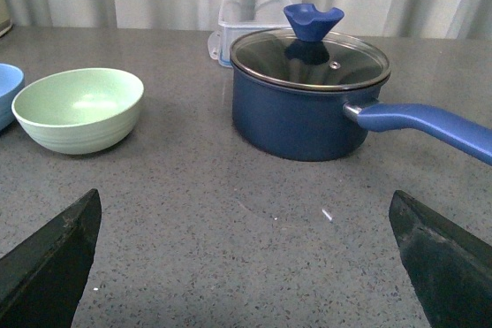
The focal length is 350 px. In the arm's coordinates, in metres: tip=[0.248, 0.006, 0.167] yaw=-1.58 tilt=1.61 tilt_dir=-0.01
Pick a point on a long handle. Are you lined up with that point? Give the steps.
Long handle: pixel (463, 133)
Spot straight below the gripper: below the image
Offset right in the image ≈ 0.170 m
Offset up in the image ≈ 0.135 m
Image right, in the arm's axes = (cos(yaw), sin(yaw)) = (cos(-1.58), sin(-1.58)) = (-0.009, -1.000)
Image up, in the arm's axes = (-sin(yaw), cos(yaw)) = (1.000, -0.009)
Move = offset right × image right + offset up × image up = 0.170 × (-0.009, -1.000) + 0.135 × (1.000, -0.009) = (0.133, -0.171) m
New position = tip + move = (0.248, 0.006) + (0.133, -0.171) = (0.381, -0.165) m
Length of the move = √(0.133² + (-0.171)²) = 0.217 m
Lined up (within 0.02 m)? 0.217 ≥ 0.02, so no
